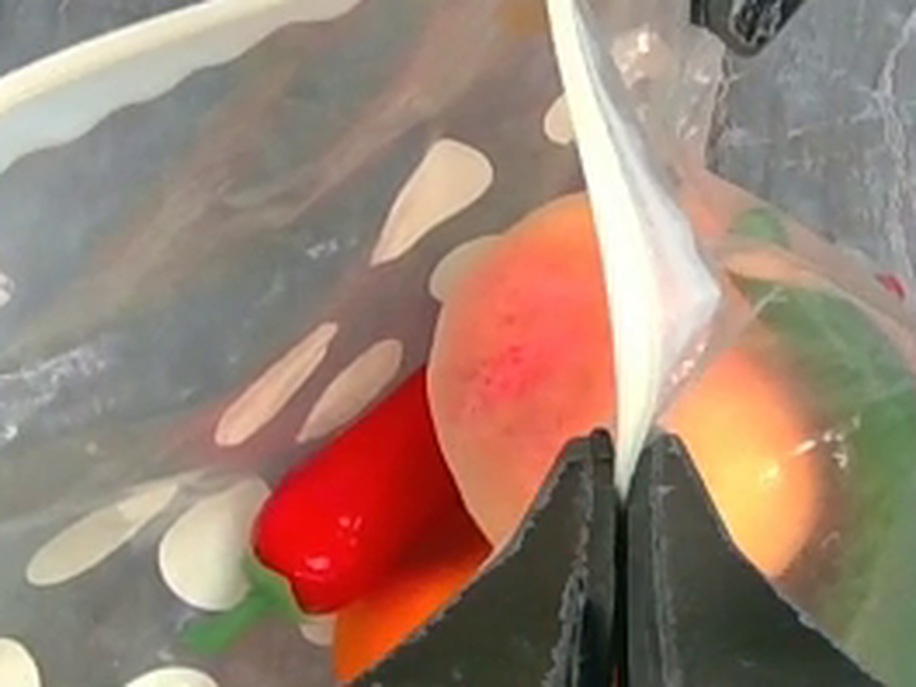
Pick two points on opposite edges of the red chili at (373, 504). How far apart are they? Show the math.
Real size ≈ 2.7 cm
Edges: (327, 447), (412, 552)
Apparent size = √((412 − 327)² + (552 − 447)²) = 135 px
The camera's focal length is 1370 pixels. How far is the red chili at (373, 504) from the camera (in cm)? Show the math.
Distance = focal length × real size ÷ apparent size = 1370 × 2.7 ÷ 135 = 27.4 cm
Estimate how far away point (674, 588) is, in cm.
10.3
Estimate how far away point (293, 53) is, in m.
0.165
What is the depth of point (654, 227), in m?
0.139
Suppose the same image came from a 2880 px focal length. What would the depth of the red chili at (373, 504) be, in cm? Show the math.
Distance = focal length × real size ÷ apparent size = 2880 × 2.7 ÷ 135 = 57.6 cm
